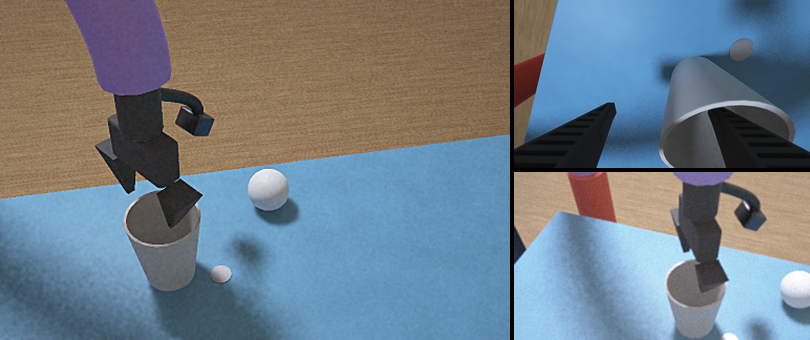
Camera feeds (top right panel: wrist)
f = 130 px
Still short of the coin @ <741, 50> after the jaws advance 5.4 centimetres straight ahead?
Yes
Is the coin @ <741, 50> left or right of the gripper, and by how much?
9.1 centimetres right to line up with the coin @ <741, 50>.
